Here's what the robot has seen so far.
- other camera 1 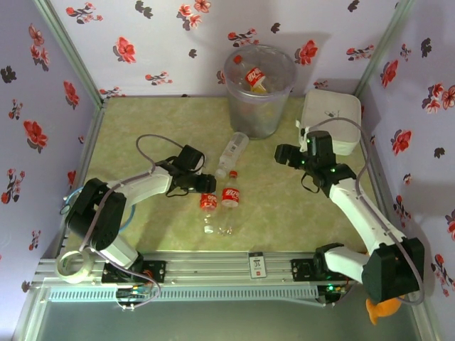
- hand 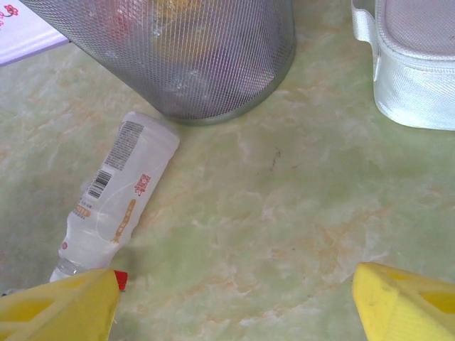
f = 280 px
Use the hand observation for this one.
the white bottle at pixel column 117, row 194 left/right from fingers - Left: 0.12 m
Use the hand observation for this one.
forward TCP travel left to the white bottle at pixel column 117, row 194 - 0.17 m
